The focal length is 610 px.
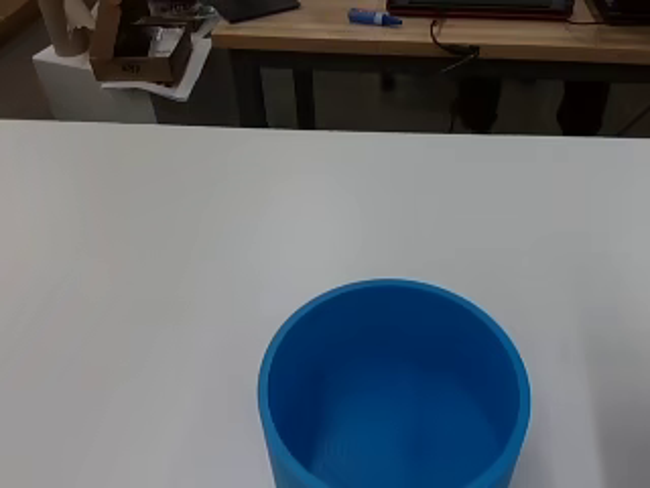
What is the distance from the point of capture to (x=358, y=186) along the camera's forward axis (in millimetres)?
683

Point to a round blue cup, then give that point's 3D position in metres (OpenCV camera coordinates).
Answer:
(393,387), at (0.049, 0.109, 0.468)

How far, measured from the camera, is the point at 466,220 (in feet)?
2.08

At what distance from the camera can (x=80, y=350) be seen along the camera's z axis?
54.1 centimetres

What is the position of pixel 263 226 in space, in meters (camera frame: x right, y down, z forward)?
(-0.068, -0.018, 0.643)

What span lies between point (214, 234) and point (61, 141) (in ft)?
0.93

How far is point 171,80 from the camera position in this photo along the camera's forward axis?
1.39 meters

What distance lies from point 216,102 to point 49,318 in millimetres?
1172

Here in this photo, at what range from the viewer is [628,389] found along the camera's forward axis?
48.5 cm

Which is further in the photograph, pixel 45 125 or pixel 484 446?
pixel 45 125

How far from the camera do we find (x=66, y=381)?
1.702 feet

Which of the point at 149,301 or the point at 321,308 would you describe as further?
the point at 149,301

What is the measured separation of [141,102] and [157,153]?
0.87 m

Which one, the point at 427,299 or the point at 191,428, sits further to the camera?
the point at 191,428

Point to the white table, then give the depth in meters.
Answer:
(153,255), 0.621 meters

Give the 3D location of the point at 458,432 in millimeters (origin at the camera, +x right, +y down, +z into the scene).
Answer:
(92, 133, 438)

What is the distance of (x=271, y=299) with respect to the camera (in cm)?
57.0

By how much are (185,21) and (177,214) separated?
0.90 meters

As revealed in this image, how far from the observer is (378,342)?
0.46 m
